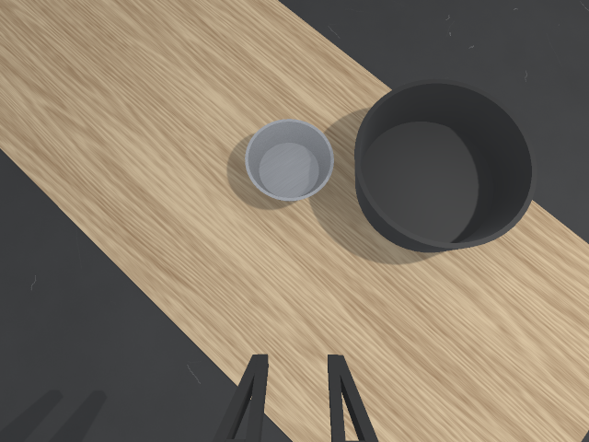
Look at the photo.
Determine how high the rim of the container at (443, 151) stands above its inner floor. roughly 3.5 cm
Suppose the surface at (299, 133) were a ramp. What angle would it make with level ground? roughly 71 deg
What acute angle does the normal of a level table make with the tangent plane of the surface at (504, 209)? roughly 9 deg
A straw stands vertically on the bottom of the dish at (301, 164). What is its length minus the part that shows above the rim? roughly 1.8 cm
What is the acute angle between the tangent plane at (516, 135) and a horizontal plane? roughly 79 deg
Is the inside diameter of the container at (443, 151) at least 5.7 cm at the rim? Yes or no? yes
